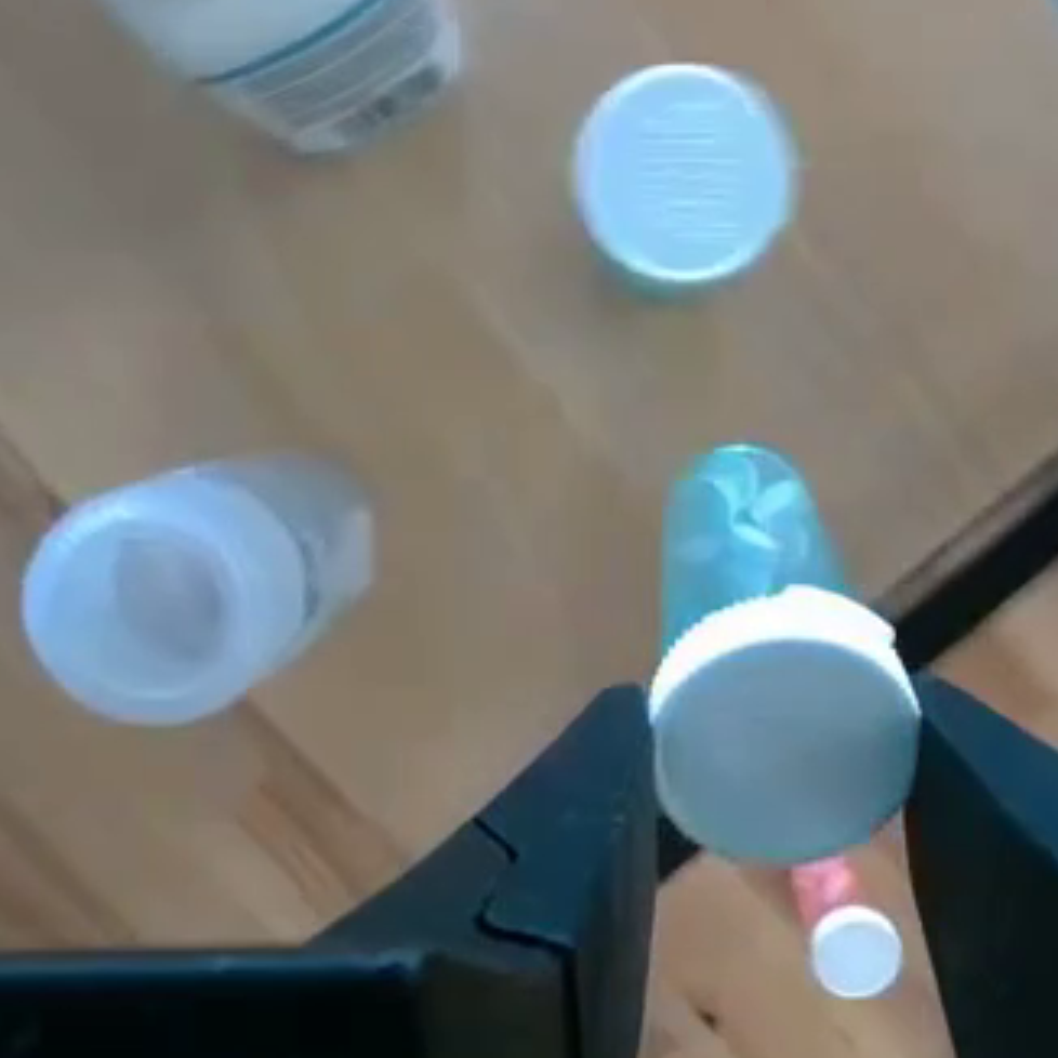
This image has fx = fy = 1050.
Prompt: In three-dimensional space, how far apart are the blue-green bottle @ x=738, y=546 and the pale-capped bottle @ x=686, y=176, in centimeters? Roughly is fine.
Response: 5 centimeters

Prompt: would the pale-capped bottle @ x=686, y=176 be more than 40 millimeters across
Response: no

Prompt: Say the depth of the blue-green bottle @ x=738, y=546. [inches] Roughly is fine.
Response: 5 inches

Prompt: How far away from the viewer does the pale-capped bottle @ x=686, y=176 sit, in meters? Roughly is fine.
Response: 0.13 meters

